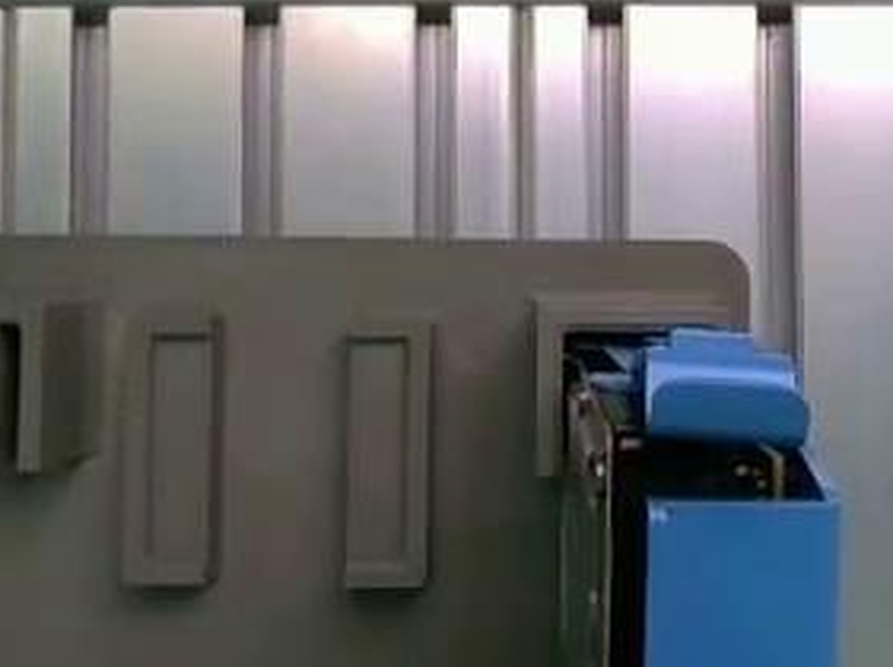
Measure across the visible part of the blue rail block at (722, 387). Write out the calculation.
Actual size ~ 1.6 cm
Edges: (642, 382), (798, 392)
Apparent size = sqrt((798 - 642)**2 + (392 - 382)**2) = 156 px
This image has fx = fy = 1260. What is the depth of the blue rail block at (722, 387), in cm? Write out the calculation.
Depth = focal length * actual size / apparent size = 1260 * 1.6 / 156 = 12.9 cm
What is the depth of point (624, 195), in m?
0.292
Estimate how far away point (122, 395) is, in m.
0.272
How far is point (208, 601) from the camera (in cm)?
27.6
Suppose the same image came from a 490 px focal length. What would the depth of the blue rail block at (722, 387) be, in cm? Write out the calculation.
Depth = focal length * actual size / apparent size = 490 * 1.6 / 156 = 5.0 cm
